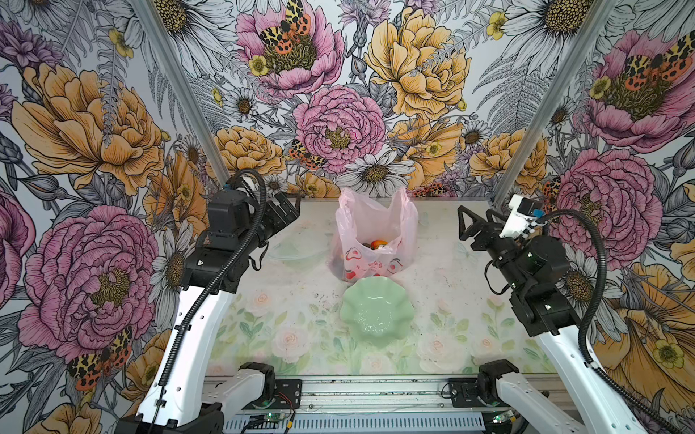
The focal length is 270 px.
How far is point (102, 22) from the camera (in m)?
0.621
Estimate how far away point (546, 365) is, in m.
0.804
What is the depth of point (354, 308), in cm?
89.7
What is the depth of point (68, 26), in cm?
54.7
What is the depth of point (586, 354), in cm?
43.7
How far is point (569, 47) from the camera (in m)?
0.827
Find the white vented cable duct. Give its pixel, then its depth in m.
(231, 422), 0.714 m
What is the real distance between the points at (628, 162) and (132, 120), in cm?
125.7
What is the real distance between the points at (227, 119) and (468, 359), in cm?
113.5
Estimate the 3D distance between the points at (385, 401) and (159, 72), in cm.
113.7
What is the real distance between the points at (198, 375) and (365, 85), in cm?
89.7
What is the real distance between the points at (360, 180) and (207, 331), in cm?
91.6
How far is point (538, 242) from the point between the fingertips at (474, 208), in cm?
19.5
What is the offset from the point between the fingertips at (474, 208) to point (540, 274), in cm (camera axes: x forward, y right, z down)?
-18.4, 3.5, 12.5
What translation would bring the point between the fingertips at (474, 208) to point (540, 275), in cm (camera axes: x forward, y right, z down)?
-18.4, 3.4, 12.6
